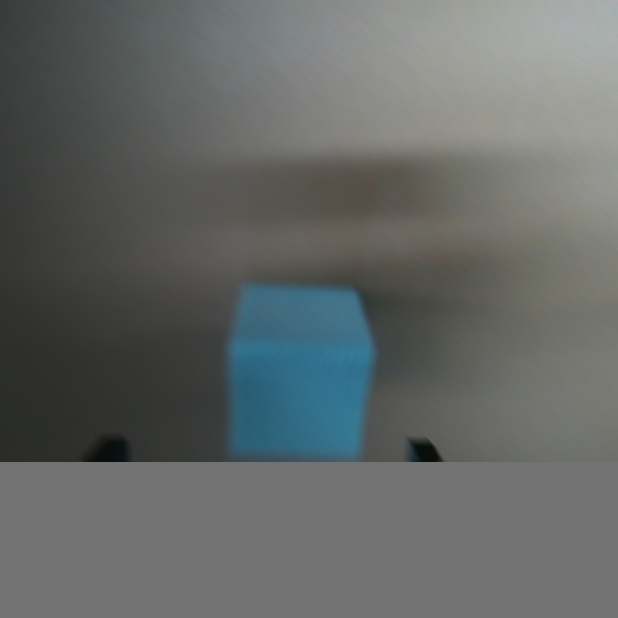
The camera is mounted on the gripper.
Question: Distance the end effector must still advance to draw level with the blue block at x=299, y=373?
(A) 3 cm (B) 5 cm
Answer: B

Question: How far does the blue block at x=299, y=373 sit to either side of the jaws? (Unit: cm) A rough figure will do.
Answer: 1 cm right

